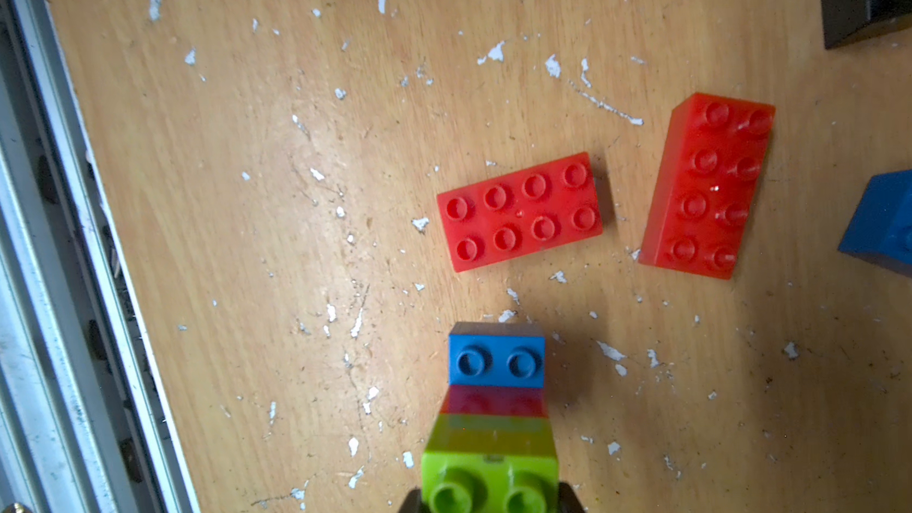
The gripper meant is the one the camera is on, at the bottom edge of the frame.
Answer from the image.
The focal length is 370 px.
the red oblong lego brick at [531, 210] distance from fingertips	10.1 cm
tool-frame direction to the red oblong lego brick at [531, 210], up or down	up
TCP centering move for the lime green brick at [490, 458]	0.2 cm to the right; 2.3 cm up
